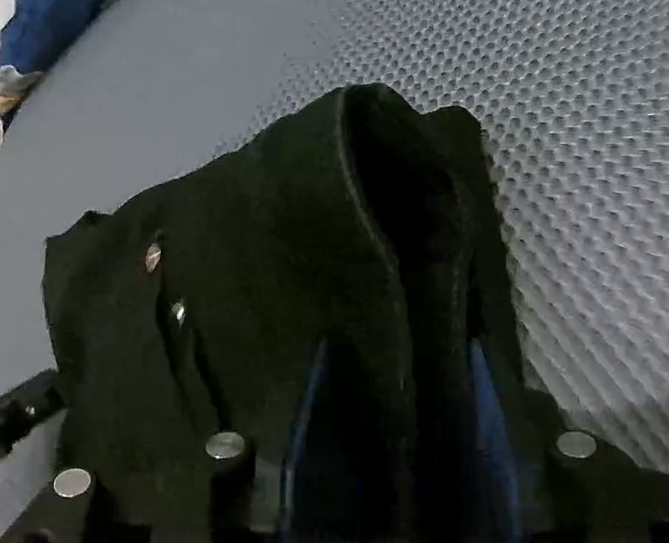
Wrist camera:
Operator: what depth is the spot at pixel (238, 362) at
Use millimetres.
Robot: Its depth is about 158 millimetres.
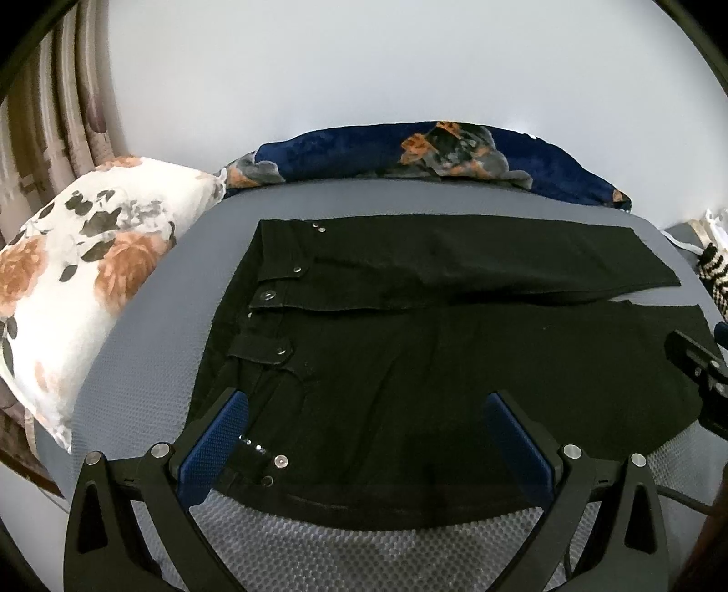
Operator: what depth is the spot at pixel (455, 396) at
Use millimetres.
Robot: Its depth is about 196 millimetres.
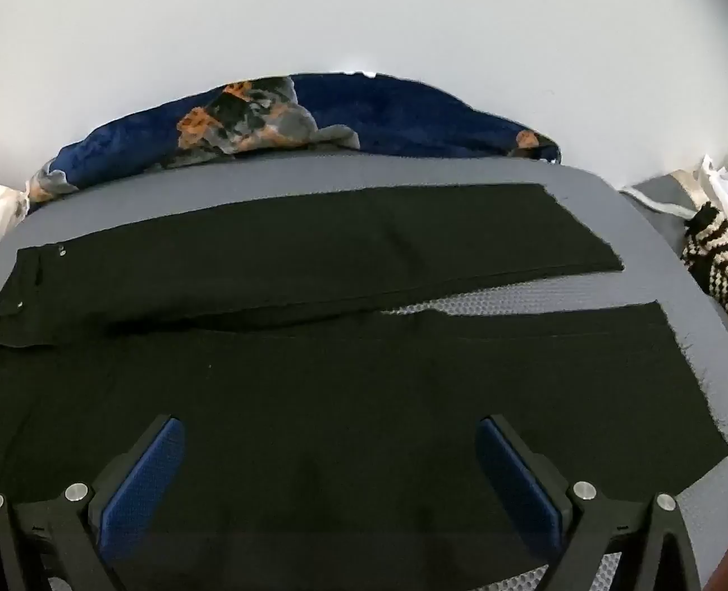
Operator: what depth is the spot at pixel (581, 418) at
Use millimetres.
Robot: Its depth is about 205 millimetres.
